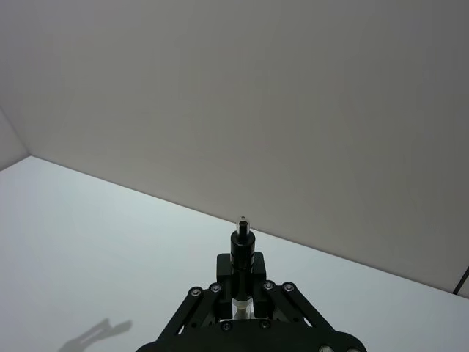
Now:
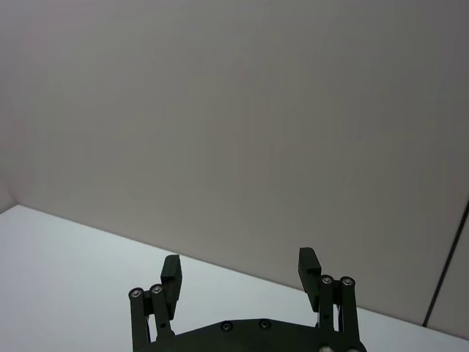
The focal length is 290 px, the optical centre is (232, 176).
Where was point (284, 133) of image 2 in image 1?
[319, 69]
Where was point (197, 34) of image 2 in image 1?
out of view
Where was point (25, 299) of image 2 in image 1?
[37, 246]
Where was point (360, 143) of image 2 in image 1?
[412, 80]
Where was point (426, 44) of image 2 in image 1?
out of view
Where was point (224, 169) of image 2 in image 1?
[245, 114]
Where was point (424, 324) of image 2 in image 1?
[455, 292]
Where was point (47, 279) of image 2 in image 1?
[58, 228]
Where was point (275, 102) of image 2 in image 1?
[312, 29]
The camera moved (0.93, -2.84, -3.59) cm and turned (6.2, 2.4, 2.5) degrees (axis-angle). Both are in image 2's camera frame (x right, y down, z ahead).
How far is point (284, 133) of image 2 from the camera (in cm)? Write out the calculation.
Match in image 1: (319, 69)
Lens distortion: small
With the camera's turn undone = (319, 69) rotated by (-6.2, -2.4, -2.5) degrees = (299, 101)
Disparity in y = 101 - 133 = -32 px
Pixels from centre = 101 - 176 = -75 px
Depth = (focal length * move down - pixels from centre * move ahead) / disparity = (290 * (-2.84) - (-75) * (-3.59)) / (-32) = (-823.6 - 269.25) / (-32) = -1092.85 / (-32) = 34.2 cm
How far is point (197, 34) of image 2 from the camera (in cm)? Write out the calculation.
Match in image 1: out of view, so can't triangulate
Estimated depth ~ 32.1 cm
